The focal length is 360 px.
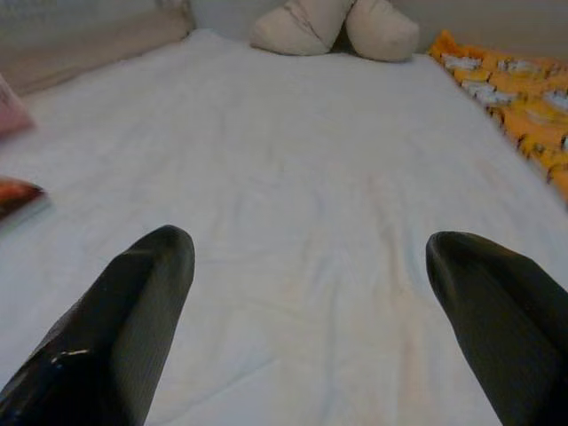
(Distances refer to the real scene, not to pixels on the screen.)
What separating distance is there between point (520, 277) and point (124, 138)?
20.21 inches

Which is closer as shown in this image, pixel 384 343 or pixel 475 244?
pixel 475 244

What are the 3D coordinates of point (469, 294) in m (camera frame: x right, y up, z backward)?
(0.042, -0.019, -0.082)

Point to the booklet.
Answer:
(13,194)

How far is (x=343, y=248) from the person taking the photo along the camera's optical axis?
1.107ft

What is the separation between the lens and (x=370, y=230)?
36.4 cm

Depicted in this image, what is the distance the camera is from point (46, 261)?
29.6 cm

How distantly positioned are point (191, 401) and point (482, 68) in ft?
3.508

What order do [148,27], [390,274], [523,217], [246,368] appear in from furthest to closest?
[148,27], [523,217], [390,274], [246,368]

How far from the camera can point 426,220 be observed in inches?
15.18

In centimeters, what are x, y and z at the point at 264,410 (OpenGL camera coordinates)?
(-1.1, -11.8, -21.5)

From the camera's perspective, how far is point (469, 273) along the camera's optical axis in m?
0.082

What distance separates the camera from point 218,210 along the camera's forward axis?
0.372 metres

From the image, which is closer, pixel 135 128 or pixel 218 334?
pixel 218 334

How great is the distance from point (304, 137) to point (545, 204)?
0.319m

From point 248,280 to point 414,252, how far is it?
0.159 metres

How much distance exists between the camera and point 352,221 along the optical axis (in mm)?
374

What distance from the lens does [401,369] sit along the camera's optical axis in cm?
24.2
